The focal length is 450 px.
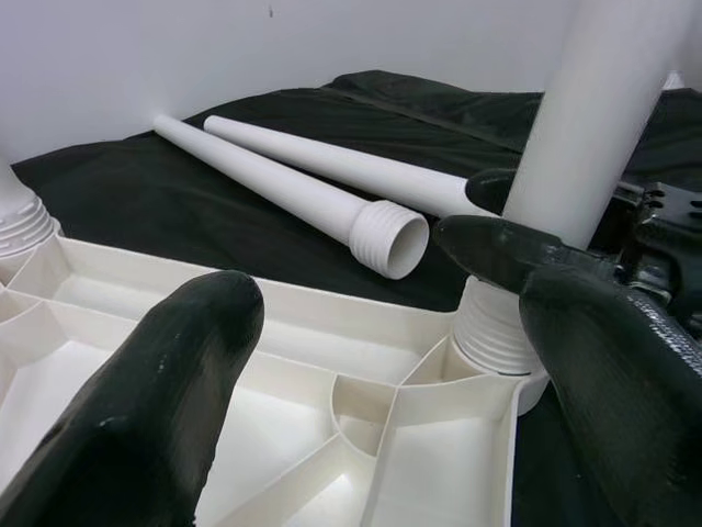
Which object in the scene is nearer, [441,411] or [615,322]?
[615,322]

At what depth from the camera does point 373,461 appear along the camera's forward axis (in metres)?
0.22

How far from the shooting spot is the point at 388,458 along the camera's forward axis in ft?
0.73

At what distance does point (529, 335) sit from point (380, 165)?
34.6 centimetres

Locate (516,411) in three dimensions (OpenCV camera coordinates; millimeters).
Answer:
(76, 70, 211)

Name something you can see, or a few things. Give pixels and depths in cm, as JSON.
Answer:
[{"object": "white leg", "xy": [592, 122], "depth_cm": 15.4}, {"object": "ribbed white tabletop", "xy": [362, 361], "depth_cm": 27.7}, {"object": "corner socket", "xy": [494, 335], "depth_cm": 21.2}]

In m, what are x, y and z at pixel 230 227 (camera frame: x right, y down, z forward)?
(-0.119, -0.034, 0.424)

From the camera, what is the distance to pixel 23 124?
49.7 cm

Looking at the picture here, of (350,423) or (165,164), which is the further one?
(165,164)

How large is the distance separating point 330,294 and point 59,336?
0.19m

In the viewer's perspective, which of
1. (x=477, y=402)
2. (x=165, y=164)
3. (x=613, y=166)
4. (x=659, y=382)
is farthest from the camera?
(x=165, y=164)

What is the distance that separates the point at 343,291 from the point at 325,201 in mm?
77

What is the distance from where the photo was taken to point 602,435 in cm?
7.3

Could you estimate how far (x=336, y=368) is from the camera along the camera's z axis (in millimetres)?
273

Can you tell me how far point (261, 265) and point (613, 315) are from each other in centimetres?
32.9

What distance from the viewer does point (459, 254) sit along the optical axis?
7.37 inches

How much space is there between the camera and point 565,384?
0.277 ft

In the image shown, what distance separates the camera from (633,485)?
2.64 inches
